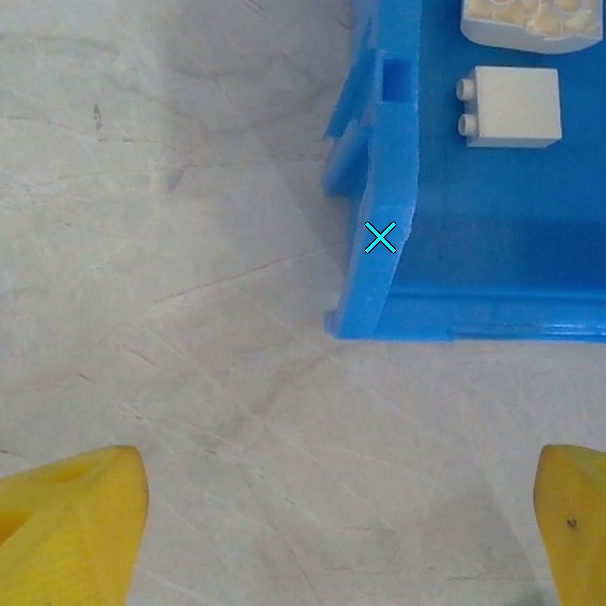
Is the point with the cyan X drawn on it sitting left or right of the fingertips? right
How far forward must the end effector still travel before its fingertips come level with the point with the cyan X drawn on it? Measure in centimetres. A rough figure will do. 6 centimeters forward.
